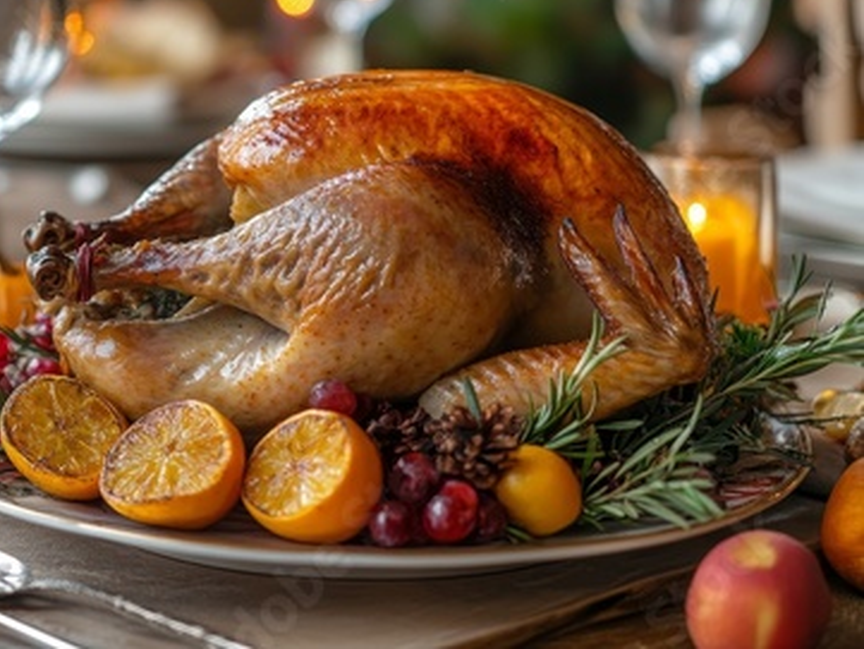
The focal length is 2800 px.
Of the lit candle located at column 728, row 223 and the pine cone located at column 451, row 439, the camera is farther from the lit candle.
